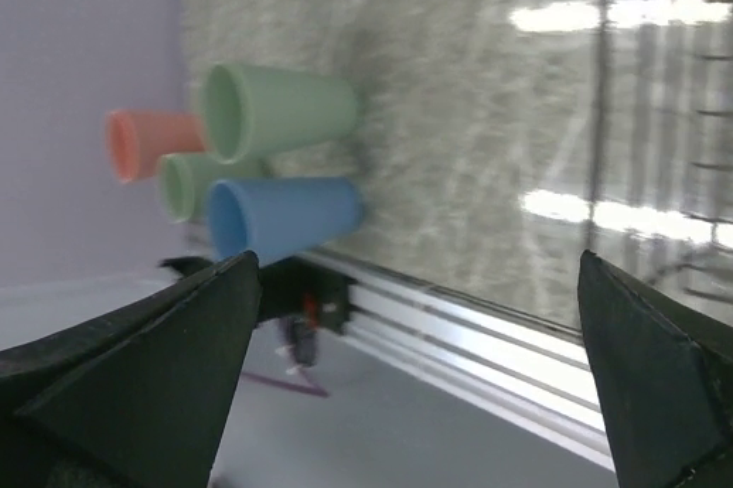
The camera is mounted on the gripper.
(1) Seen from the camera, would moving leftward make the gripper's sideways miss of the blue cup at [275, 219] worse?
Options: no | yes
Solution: no
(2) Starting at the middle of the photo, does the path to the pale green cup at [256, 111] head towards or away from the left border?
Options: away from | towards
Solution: towards
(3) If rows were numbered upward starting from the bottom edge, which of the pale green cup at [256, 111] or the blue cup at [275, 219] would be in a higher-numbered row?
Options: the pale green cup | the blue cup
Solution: the pale green cup
